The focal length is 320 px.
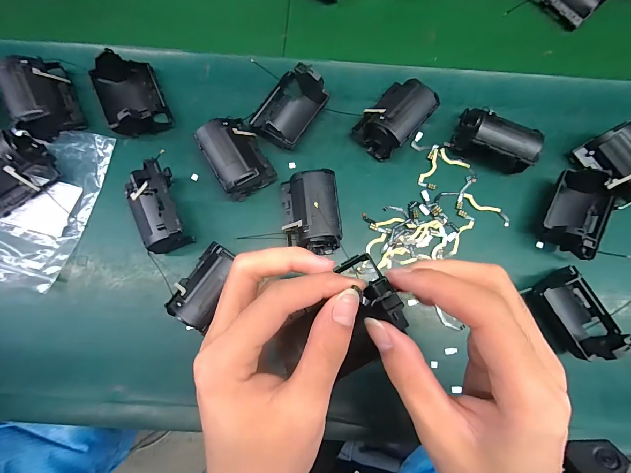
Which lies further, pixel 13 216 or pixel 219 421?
pixel 13 216

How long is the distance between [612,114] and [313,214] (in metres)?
0.322

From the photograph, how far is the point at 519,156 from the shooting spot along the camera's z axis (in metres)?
0.285

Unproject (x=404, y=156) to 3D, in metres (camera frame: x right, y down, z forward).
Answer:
(0.090, -0.081, 0.321)

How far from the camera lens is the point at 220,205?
12.27 inches

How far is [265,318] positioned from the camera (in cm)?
15.0

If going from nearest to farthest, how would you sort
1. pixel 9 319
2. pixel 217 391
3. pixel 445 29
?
1. pixel 217 391
2. pixel 9 319
3. pixel 445 29

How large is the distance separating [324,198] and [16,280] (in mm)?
281

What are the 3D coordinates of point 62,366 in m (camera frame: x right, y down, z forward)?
(-0.220, 0.113, 0.276)

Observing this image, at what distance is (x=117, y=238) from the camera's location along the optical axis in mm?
297

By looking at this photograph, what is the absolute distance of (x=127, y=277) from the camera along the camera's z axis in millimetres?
290

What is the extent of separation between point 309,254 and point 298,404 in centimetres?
7.6

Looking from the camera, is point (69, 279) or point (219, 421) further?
point (69, 279)

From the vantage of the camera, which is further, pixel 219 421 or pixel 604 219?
pixel 604 219

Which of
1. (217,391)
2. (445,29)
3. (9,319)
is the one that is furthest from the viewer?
(445,29)

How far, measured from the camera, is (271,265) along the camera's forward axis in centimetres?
18.0

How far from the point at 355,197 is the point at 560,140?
0.219 metres

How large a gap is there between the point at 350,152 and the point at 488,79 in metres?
0.163

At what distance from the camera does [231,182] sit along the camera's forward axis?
0.271m

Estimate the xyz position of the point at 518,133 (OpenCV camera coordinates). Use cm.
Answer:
(18.2, -9.2, 28.4)

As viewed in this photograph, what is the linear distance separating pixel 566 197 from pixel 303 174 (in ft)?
0.838

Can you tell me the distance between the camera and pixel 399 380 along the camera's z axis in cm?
15.7

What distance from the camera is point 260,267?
0.588 feet
